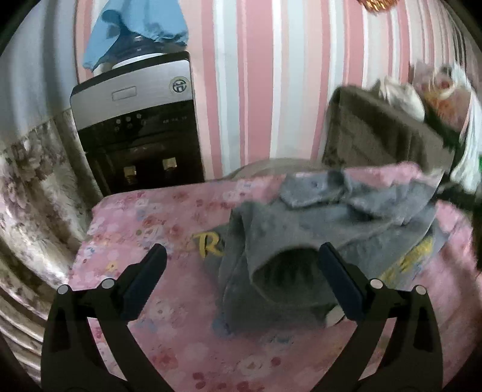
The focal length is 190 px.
Quick one: pixel (x=353, y=185) or the grey denim jacket located at (x=316, y=217), which is farther out from the camera? pixel (x=353, y=185)
Quick one: pixel (x=333, y=160) or pixel (x=127, y=66), which is farther out from the camera? pixel (x=333, y=160)
Quick one: pixel (x=376, y=161) or pixel (x=374, y=327), which is farther out from the camera? pixel (x=376, y=161)
Quick one: pixel (x=358, y=183) or pixel (x=164, y=340), which is farther out from the camera? pixel (x=358, y=183)
I want to know how far the grey denim jacket located at (x=316, y=217) is from pixel (x=333, y=160). A rough figure will do. 794 millimetres
What's the straight distance from pixel (x=164, y=340) over to pixel (x=358, y=183)? A rough figure will do. 444 millimetres
What is the Euclidean distance between pixel (x=376, y=161) and pixel (x=353, y=185)? A rough figure will do. 432 millimetres
